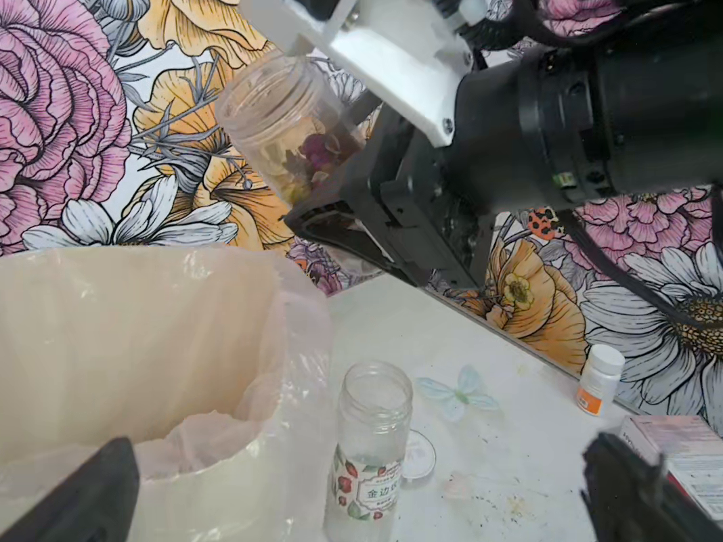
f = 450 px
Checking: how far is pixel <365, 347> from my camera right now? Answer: approx. 734 mm
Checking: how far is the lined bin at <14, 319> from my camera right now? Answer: approx. 327 mm
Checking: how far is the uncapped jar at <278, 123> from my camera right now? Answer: approx. 211 mm
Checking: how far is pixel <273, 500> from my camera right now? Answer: approx. 222 mm
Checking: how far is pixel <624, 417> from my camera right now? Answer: approx. 597 mm
